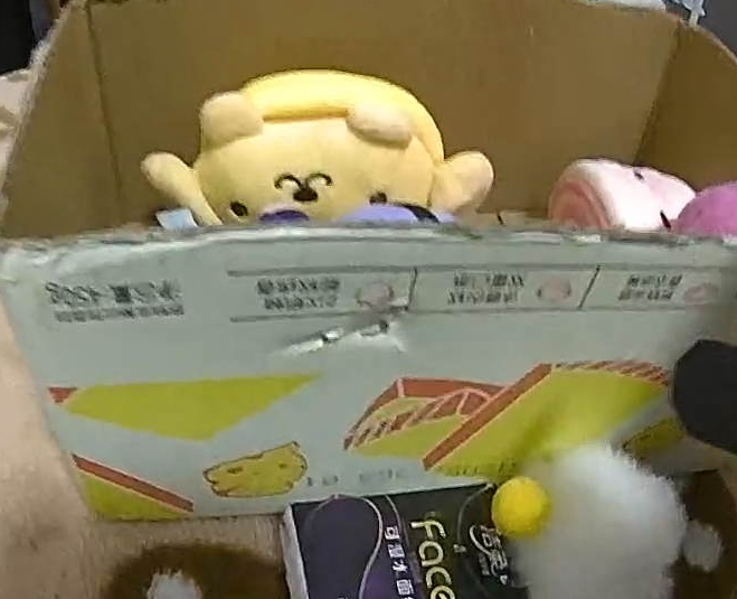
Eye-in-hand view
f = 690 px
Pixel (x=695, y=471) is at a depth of 25 centimetres.
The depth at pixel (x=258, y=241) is 12 centimetres.
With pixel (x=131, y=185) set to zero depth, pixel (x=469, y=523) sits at -7 centimetres.
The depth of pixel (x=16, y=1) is 93 centimetres.
